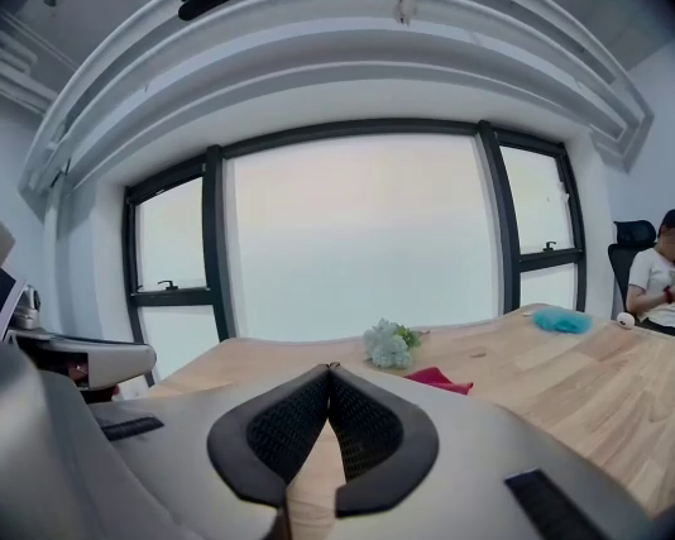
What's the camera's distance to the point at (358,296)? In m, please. 0.972 m, roughly.
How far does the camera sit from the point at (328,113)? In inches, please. It's roughly 31.6 in from the lens.
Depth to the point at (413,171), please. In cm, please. The camera is 94.2 cm from the point at (413,171).
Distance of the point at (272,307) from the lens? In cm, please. The camera is 99.6 cm from the point at (272,307).
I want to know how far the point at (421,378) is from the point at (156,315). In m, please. I get 1.545 m.
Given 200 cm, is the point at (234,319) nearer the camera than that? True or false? true
